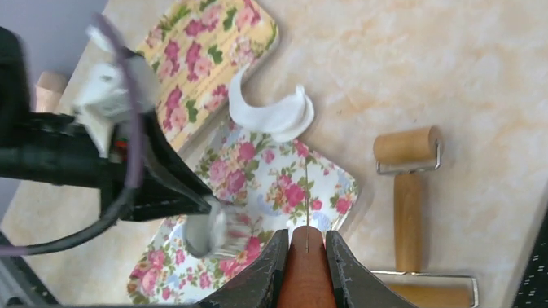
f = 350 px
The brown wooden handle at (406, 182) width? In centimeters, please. Roughly 2.5 cm
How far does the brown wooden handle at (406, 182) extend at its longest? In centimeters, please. Roughly 8.9 cm
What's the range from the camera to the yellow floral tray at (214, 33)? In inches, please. Roughly 19.9 in
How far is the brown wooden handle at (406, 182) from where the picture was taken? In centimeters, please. Roughly 32.6 cm
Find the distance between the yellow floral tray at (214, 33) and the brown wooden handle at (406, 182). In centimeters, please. Roughly 36.6 cm
